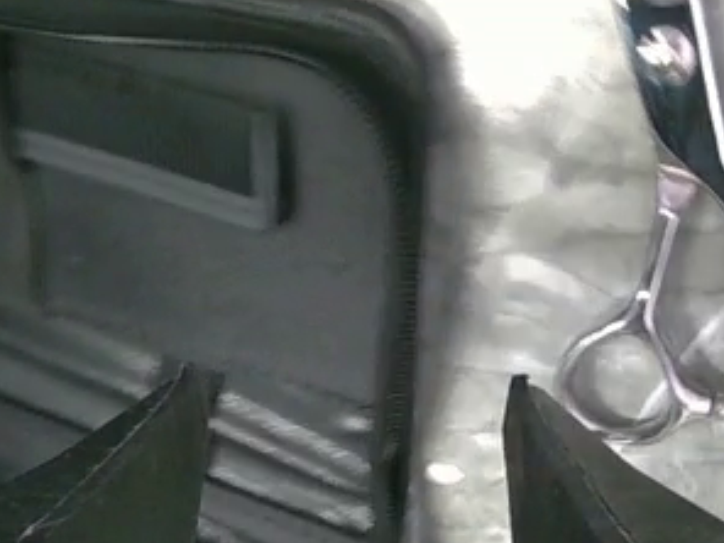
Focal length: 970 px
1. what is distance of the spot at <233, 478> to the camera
24.4 cm.
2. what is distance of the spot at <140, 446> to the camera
11.4 cm.
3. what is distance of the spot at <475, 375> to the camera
19.9 cm.
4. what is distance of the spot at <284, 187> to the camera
19.2 cm.
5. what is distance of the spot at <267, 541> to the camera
24.2 cm.
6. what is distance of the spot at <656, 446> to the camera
18.5 cm.
